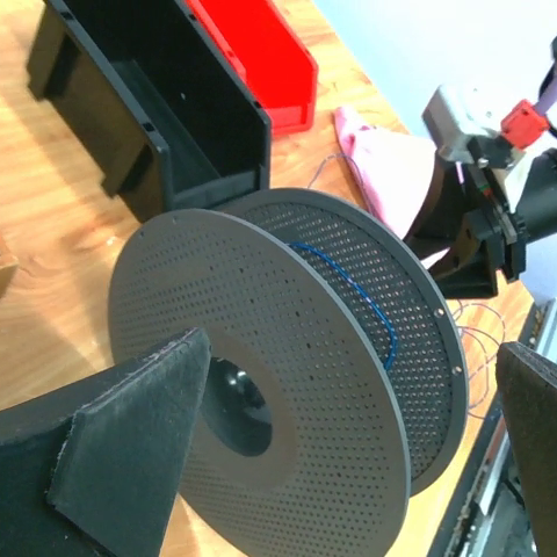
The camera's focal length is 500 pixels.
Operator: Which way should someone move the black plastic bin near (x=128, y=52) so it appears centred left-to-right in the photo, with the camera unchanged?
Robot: right
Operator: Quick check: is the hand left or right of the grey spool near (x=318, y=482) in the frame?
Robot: right
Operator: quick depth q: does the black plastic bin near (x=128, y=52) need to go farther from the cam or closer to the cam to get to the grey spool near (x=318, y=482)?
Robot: closer
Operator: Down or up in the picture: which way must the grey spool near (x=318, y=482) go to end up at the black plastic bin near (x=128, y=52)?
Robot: up
